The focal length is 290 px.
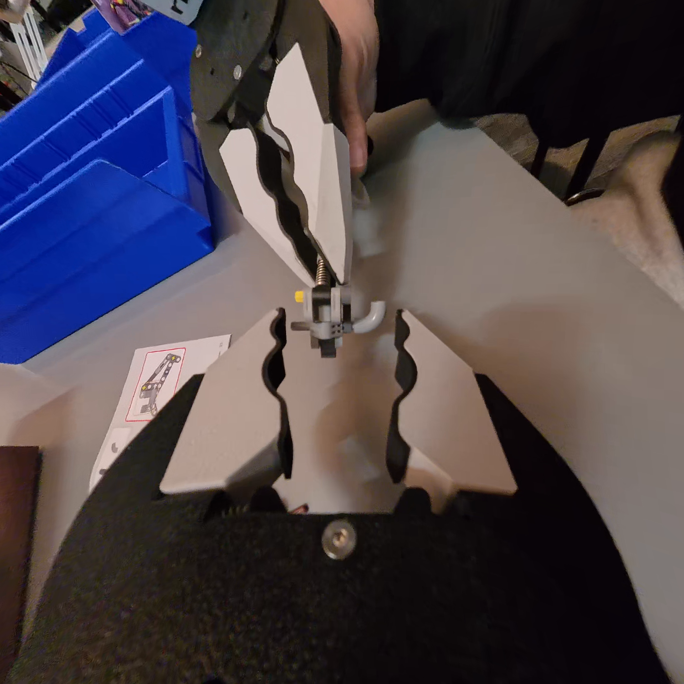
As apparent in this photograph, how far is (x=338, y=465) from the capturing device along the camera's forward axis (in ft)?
0.546

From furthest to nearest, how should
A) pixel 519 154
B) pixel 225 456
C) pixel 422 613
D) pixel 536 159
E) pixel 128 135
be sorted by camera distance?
pixel 519 154 > pixel 536 159 > pixel 128 135 > pixel 225 456 > pixel 422 613

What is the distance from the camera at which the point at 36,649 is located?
1.61 inches

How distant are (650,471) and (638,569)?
0.128 ft

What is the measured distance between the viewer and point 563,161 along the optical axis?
964mm

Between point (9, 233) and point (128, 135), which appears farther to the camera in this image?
point (128, 135)

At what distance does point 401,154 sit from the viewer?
0.770 ft

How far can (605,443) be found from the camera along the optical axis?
0.428ft

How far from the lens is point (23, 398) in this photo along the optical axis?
0.291 metres

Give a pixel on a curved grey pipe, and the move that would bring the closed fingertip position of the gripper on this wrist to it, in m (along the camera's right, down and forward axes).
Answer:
[372, 318], offset (0.014, 0.003, -0.018)

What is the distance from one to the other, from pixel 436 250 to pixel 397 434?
155mm

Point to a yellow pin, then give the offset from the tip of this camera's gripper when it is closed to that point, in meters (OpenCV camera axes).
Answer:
(299, 295), offset (-0.019, -0.006, -0.023)

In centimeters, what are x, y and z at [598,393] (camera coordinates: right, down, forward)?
(12.3, 2.5, 13.7)

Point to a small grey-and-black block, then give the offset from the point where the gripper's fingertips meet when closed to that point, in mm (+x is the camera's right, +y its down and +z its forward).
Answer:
(325, 318), offset (-7, 4, -24)

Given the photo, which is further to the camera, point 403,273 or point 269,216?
point 403,273

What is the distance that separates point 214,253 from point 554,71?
0.954 feet

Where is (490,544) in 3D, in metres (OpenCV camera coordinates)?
(0.026, 0.035, 0.049)

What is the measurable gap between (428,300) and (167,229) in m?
0.213

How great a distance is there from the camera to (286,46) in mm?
127

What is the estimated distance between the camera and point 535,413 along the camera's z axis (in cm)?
14.3
